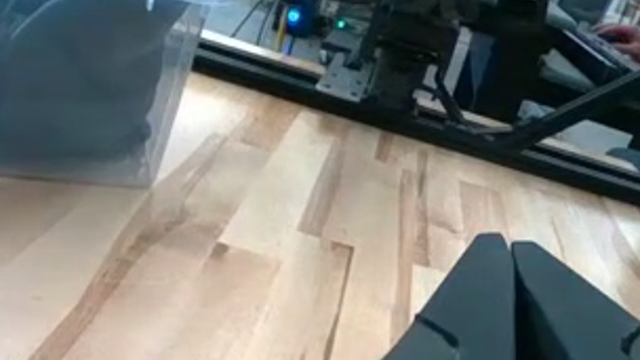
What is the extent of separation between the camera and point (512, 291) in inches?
3.24

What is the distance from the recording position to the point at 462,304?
0.079 m

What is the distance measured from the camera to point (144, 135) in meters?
0.434

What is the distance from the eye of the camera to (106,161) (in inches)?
17.03

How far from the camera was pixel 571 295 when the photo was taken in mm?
79

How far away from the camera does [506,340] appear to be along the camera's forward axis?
70 mm
